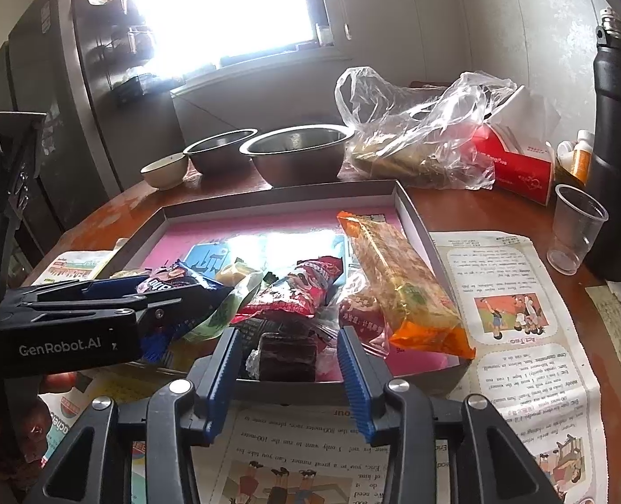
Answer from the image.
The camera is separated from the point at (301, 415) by 14 centimetres.
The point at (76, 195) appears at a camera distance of 80 centimetres.
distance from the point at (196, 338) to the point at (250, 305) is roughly 5 centimetres
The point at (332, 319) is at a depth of 15 centimetres.
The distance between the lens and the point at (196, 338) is 15 centimetres.
